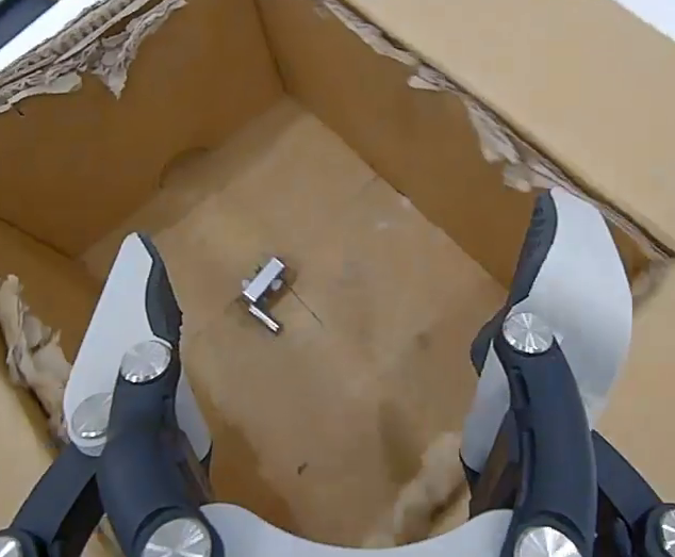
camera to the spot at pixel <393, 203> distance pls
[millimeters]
390 millimeters
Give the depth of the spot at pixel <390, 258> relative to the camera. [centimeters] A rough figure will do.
38 centimeters
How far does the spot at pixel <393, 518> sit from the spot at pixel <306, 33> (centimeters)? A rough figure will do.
31 centimeters
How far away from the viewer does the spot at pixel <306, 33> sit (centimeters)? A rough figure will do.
31 centimeters
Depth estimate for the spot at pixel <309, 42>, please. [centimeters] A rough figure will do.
32 centimeters
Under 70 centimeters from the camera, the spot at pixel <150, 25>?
Yep
